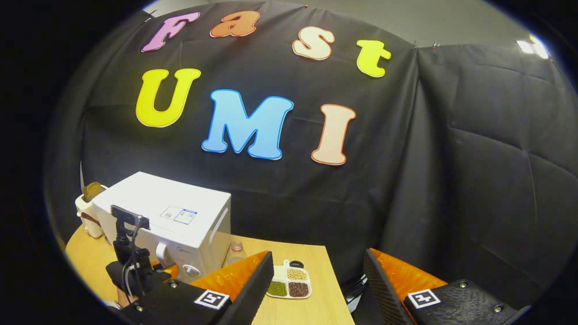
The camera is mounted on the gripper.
Along the camera's viewing axis, pixel (x=425, y=120) is 63.0 centimetres out.
The straight-line distance between pixel (x=425, y=120) and pixel (x=349, y=291) is 120.3 centimetres.
The 3D distance between pixel (x=466, y=232) and pixel (x=424, y=264) comes to 23.6 centimetres.
From the viewpoint of this photo, pixel (x=424, y=264) is 47.1 centimetres away.
Taking depth into account, pixel (x=333, y=151) and pixel (x=453, y=113) are 54.1 centimetres apart.
Of the pair pixel (x=466, y=232) and pixel (x=453, y=113), the one farther out is pixel (x=453, y=113).
Between pixel (x=456, y=252) and pixel (x=349, y=291), the one closer to the camera is pixel (x=456, y=252).
Looking through the camera, pixel (x=333, y=151) is about 72.1 centimetres away.
